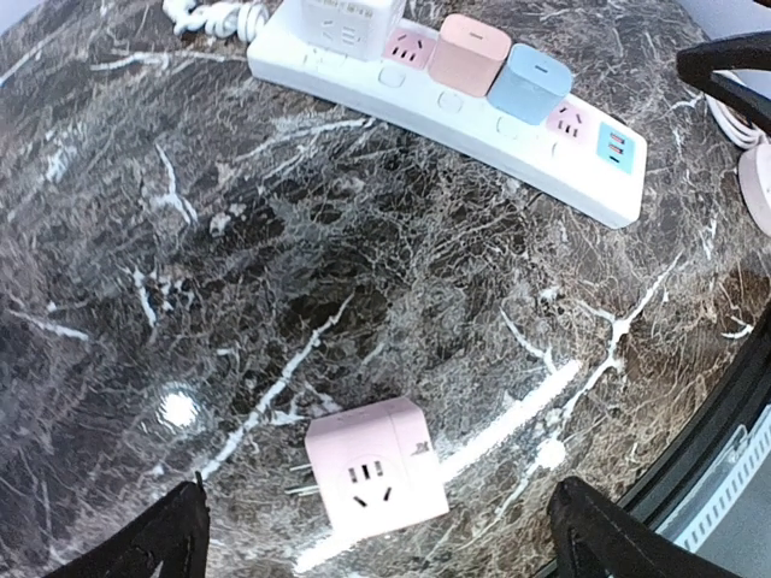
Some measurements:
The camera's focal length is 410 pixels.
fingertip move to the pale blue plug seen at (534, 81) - right: 9 cm; up: 11 cm; forward: 18 cm
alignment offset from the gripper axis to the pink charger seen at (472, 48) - right: 5 cm; up: 13 cm
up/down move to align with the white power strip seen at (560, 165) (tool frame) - up: 6 cm
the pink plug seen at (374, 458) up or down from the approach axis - down
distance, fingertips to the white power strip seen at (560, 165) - 24 cm
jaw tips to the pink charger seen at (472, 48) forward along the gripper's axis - 19 cm
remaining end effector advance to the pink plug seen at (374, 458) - 7 cm
